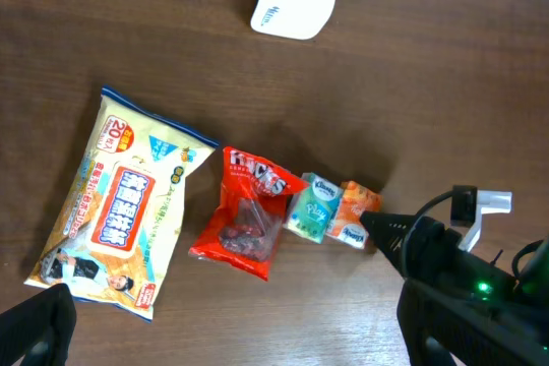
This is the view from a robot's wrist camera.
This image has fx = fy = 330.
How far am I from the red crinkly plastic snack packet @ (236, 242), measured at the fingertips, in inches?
The fingertips are 10.5 in from the red crinkly plastic snack packet @ (236, 242).

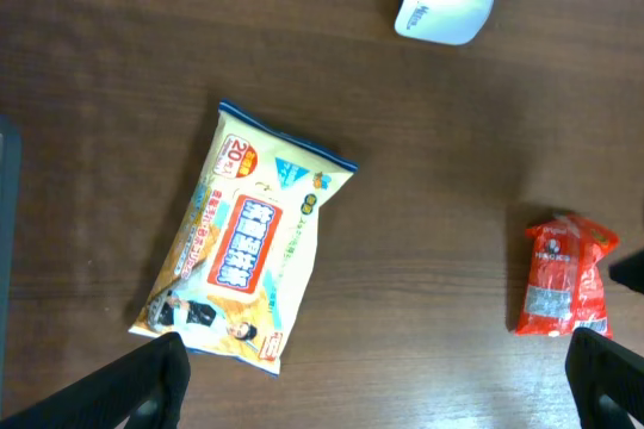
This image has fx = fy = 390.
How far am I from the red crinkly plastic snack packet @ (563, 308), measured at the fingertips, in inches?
The fingertips are 15.2 in from the red crinkly plastic snack packet @ (563, 308).

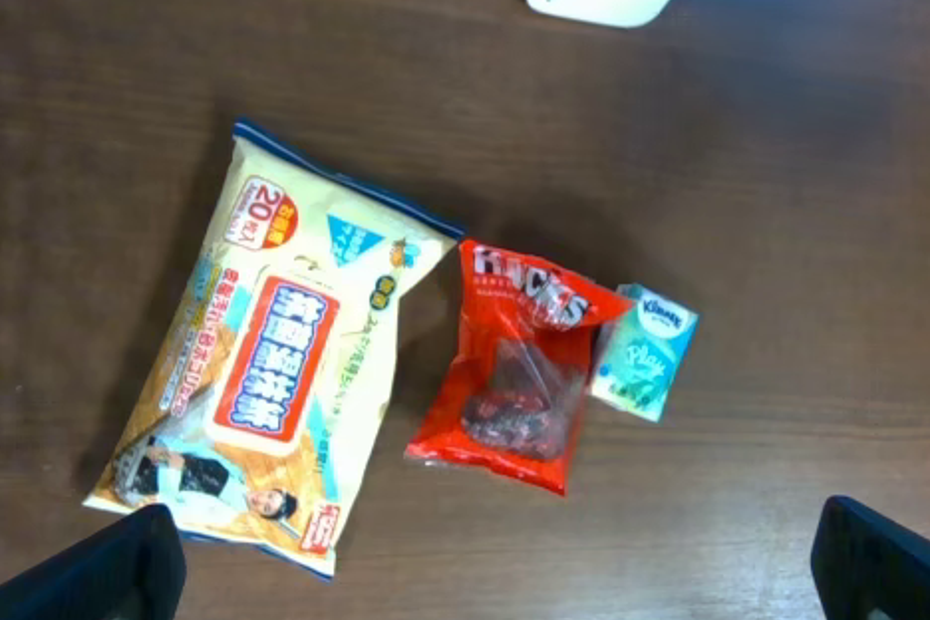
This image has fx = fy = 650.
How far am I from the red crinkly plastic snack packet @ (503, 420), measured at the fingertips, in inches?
The fingertips are 10.5 in from the red crinkly plastic snack packet @ (503, 420).

